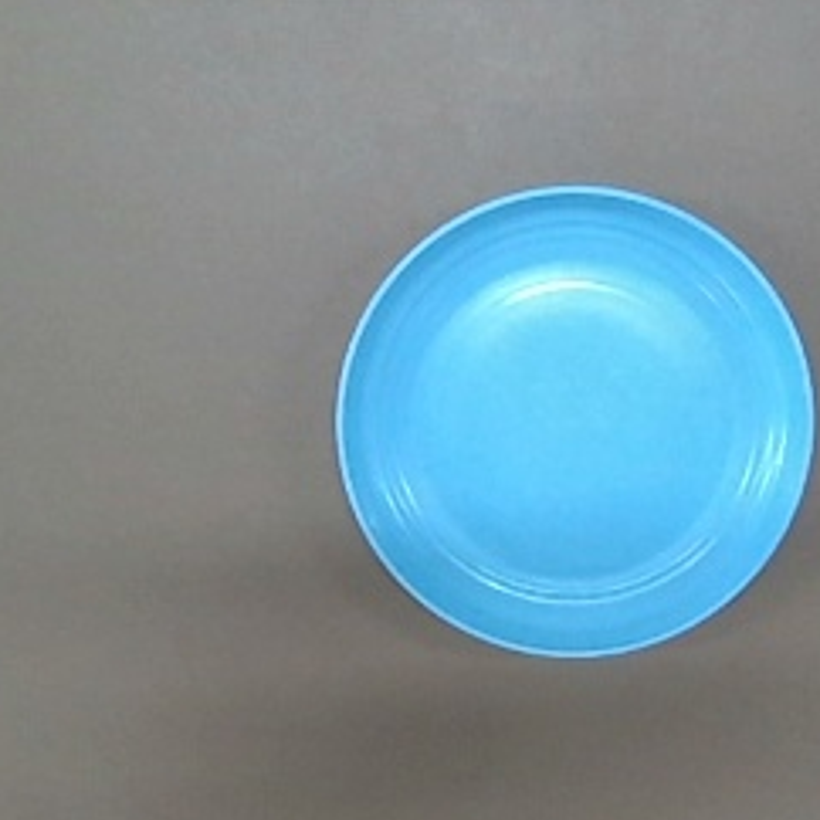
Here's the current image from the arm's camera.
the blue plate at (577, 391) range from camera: 563 millimeters
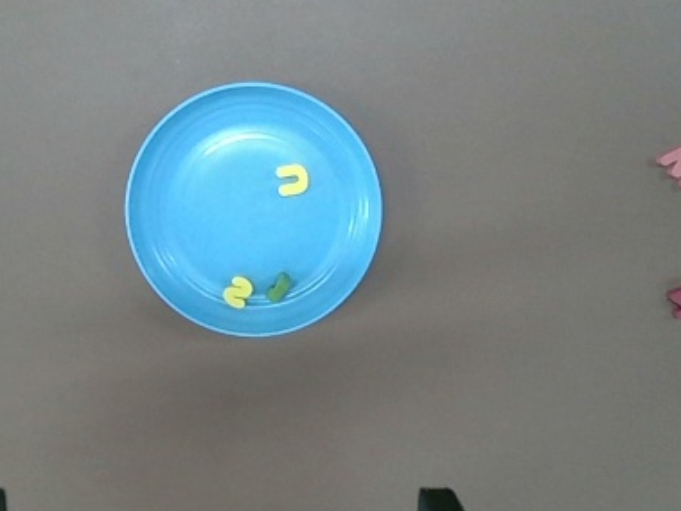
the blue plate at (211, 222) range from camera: 558 millimeters
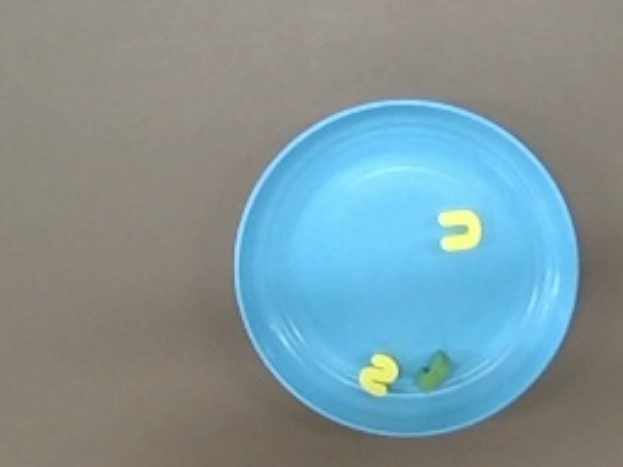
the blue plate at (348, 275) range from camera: 566 millimeters
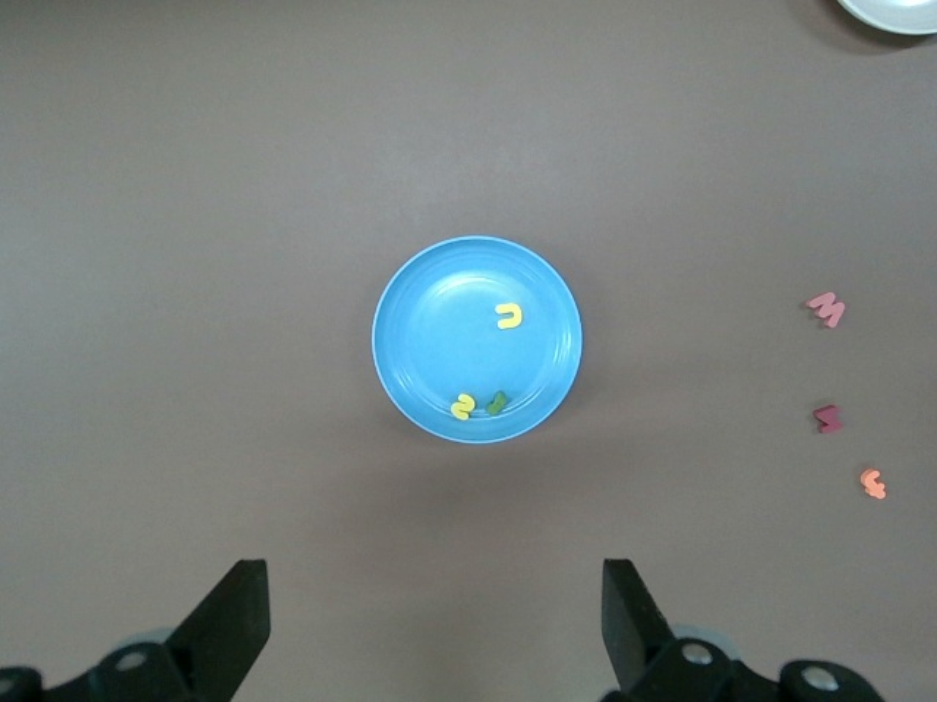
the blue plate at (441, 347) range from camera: 555 millimeters
